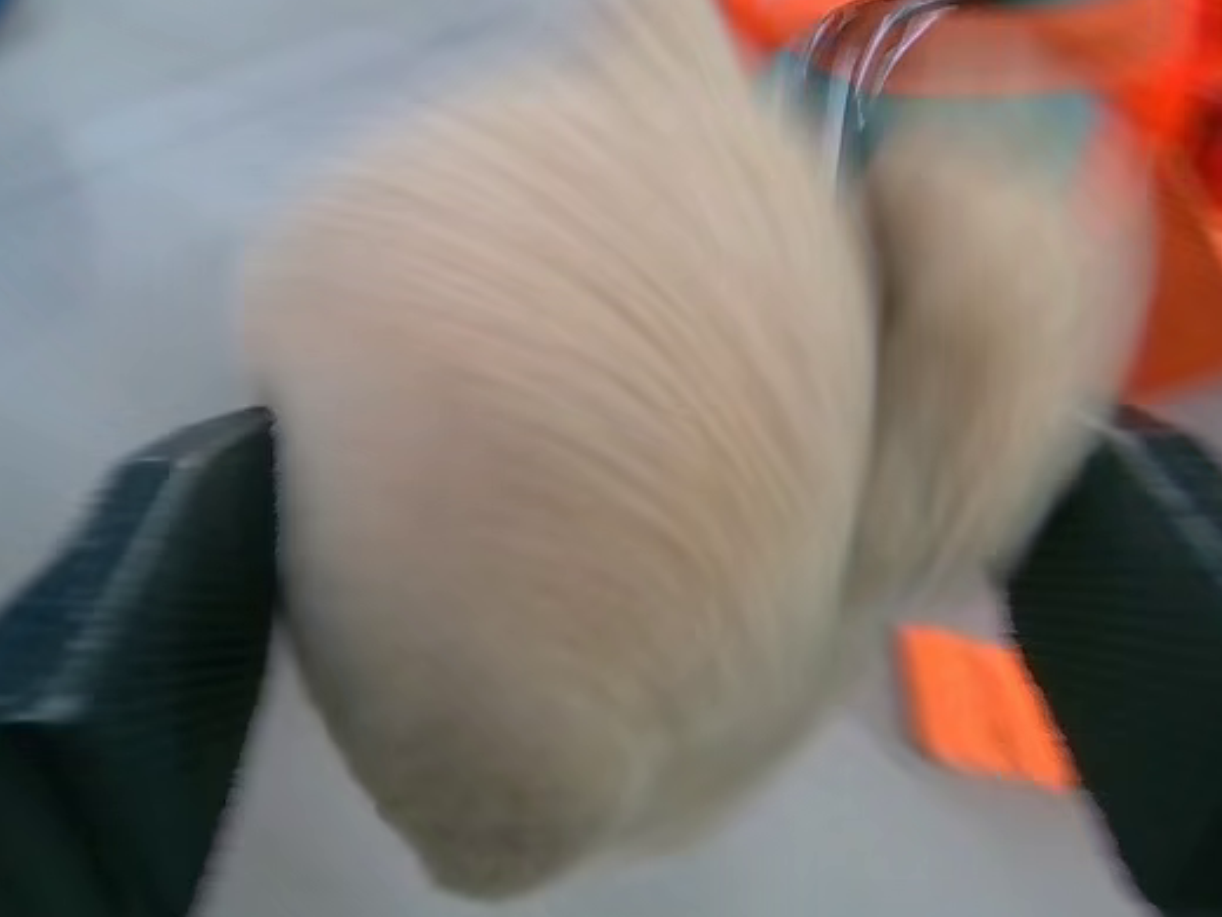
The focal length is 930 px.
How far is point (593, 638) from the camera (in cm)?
6.2
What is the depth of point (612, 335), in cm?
6.5
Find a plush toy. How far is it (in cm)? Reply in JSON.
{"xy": [567, 506], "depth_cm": 6.3}
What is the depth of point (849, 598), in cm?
6.8
